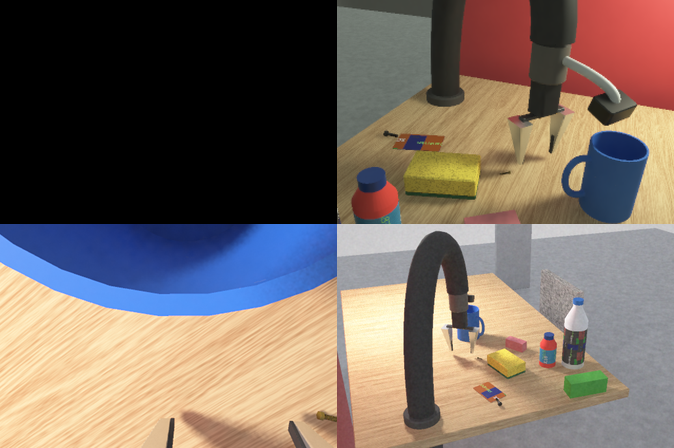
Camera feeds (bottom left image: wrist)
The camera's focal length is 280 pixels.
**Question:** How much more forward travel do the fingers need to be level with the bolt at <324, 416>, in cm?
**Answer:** 1.0 cm or so.

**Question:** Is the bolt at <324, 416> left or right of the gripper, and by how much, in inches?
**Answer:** 2.2 in to the right, approximately.

